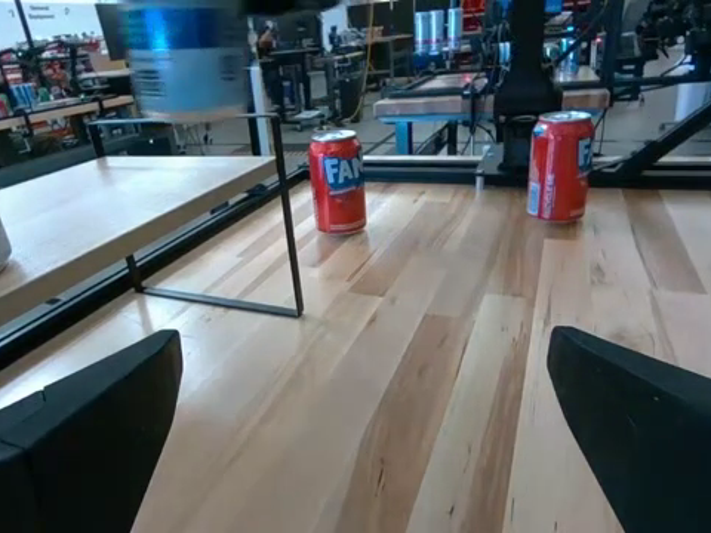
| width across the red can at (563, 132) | 6.4cm |
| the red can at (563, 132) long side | 12.4cm |
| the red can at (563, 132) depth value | 53.0cm |
